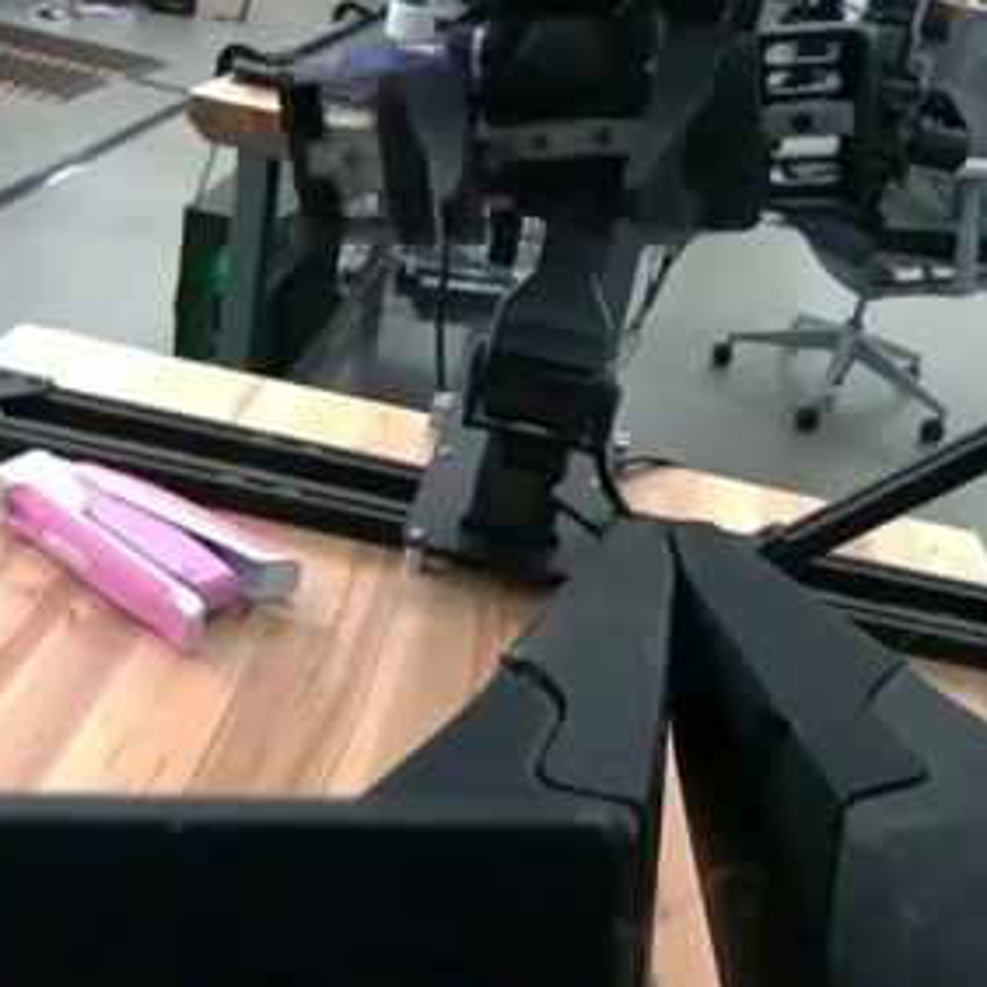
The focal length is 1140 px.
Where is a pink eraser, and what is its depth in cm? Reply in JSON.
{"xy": [148, 568], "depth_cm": 60.7}
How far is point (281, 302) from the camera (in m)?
2.133
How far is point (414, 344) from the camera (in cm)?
272.0
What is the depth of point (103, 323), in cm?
281.6
